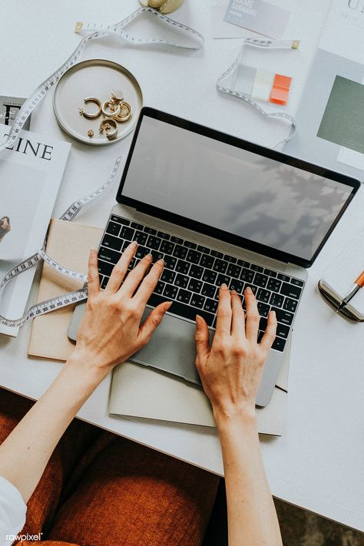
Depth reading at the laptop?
33.2 in
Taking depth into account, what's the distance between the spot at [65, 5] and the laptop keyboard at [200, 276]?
15.0 in
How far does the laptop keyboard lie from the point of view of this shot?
33.2 in
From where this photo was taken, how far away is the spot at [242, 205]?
31.9 in
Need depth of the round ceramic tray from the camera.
34.1 in
